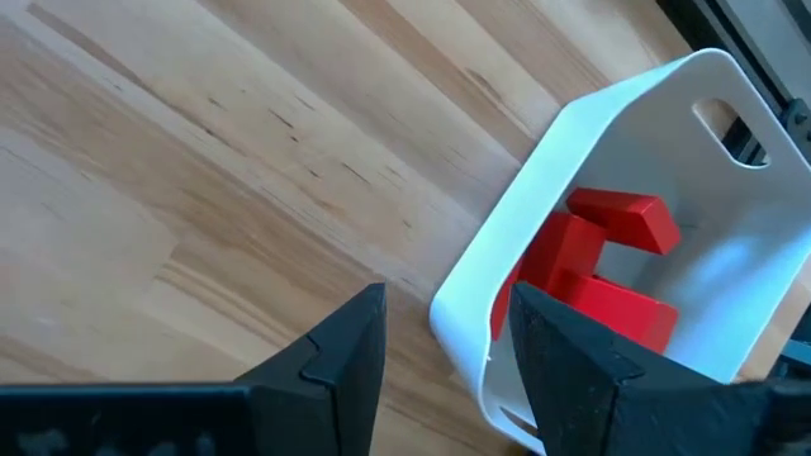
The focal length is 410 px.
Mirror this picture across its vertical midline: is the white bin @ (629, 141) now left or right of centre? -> Left
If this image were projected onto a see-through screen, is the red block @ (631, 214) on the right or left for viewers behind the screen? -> Left
